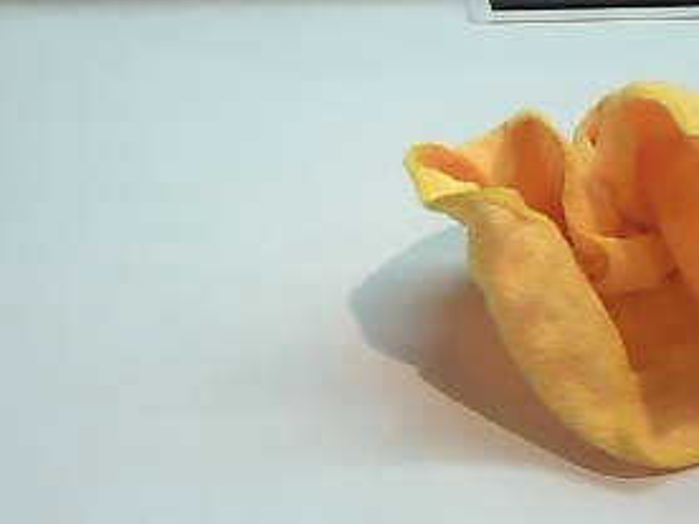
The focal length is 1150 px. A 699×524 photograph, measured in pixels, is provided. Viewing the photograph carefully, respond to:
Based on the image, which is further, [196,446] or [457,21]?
[457,21]

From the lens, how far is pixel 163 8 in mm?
682

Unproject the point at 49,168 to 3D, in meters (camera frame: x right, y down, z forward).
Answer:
(-0.133, -0.042, 0.512)

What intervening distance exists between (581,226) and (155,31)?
1.172 feet

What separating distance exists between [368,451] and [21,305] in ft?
0.484

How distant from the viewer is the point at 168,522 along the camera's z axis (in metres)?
0.331

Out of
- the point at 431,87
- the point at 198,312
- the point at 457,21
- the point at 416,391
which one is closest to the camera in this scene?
the point at 416,391

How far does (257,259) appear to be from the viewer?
1.457 feet

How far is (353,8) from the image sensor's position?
676mm

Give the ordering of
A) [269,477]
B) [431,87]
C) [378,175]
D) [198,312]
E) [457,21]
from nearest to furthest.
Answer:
[269,477]
[198,312]
[378,175]
[431,87]
[457,21]

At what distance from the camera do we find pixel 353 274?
0.432 m

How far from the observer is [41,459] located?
0.354 m

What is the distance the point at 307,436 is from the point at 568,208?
10.9cm

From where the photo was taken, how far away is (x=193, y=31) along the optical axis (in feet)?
2.127

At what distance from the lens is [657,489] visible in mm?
336

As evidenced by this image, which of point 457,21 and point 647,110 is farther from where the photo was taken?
point 457,21

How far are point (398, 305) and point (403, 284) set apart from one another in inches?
0.52

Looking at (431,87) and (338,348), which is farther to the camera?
(431,87)

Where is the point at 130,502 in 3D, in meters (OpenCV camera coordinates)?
(-0.062, 0.068, 0.339)

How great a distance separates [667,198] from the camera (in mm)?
370

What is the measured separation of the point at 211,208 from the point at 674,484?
0.732 ft

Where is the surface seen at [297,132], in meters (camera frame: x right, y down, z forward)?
(-0.024, -0.061, 0.536)

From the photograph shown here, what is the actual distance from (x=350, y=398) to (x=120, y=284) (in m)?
0.109
